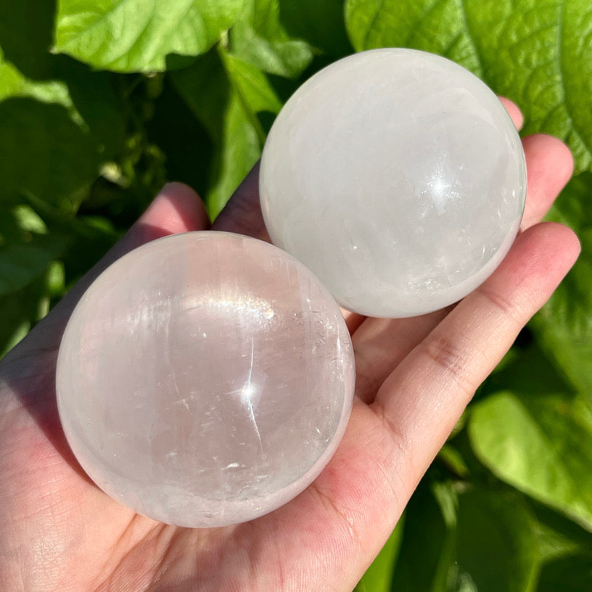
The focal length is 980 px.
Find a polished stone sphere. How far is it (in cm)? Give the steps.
Location: (204, 379)
Edges: (76, 455), (333, 301)
Apparent size = √((333 − 76)² + (455 − 301)²) = 300 px
Actual size ≈ 6.7 cm
Distance = focal length × actual size ÷ apparent size = 980 × 6.7 ÷ 300 = 21.9 cm
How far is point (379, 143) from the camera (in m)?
0.236
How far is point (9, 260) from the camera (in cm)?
30.7
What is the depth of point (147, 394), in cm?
21.5
